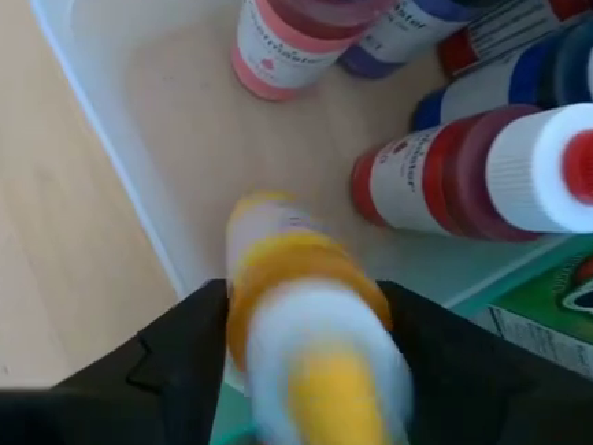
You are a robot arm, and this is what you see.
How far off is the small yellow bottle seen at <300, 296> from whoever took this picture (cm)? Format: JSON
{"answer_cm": 7.5}
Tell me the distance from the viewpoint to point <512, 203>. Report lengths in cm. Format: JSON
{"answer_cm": 10.3}
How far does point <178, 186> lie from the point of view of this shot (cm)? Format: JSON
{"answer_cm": 17.1}
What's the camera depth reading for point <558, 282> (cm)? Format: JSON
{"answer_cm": 14.2}
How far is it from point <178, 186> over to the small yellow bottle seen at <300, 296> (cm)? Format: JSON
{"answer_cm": 11.0}
